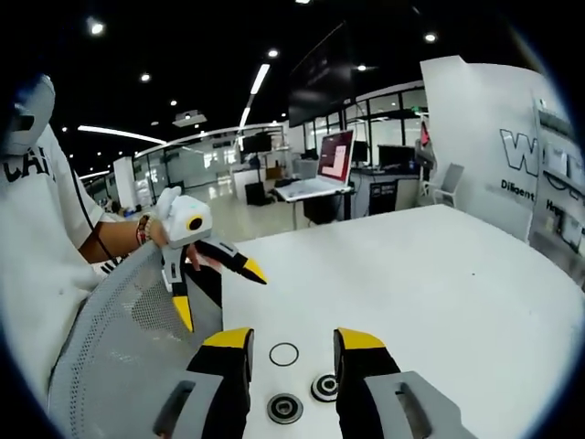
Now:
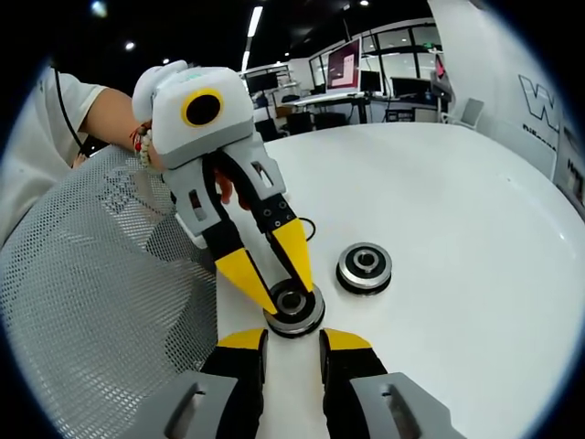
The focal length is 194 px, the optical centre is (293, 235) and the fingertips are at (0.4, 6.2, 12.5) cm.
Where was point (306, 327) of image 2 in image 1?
[294, 420]
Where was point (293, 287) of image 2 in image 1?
[284, 399]
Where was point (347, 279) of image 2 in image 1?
[319, 396]
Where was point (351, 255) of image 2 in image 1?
[321, 381]
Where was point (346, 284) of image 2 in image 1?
[317, 398]
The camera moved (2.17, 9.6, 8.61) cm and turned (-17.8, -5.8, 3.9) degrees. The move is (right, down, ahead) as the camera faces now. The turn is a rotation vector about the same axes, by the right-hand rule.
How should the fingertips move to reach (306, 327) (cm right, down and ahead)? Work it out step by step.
In image 1: (294, 420)
Lens distortion: too large to triangulate
Estimated depth ≈ 11.2 cm
Right of the camera ≈ 0.8 cm
Down from the camera ≈ 5.7 cm
Offset = (right, down, depth) − fingertips = (0.8, 5.7, 11.2) − (0.4, 6.2, 12.5) = (0.4, -0.5, -1.3) cm
Would the fingertips close on that exact spot? yes
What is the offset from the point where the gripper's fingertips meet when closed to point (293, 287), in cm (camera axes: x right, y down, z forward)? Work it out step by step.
In image 1: (284, 399)
Lens distortion: too large to triangulate
Estimated depth ≈ 13.2 cm
Right of the camera = (x − centre x) × depth ÷ focal length = (293 − 293) × 13.2 ÷ 194 = 0.0 cm
Down from the camera = (y − centre y) × depth ÷ focal length = (287 − 235) × 13.2 ÷ 194 = 3.5 cm
Offset = (right, down, depth) − fingertips = (0.0, 3.5, 13.2) − (0.4, 6.2, 12.5) = (-0.4, -2.7, 0.7) cm
Would the fingertips close on that exact spot? no
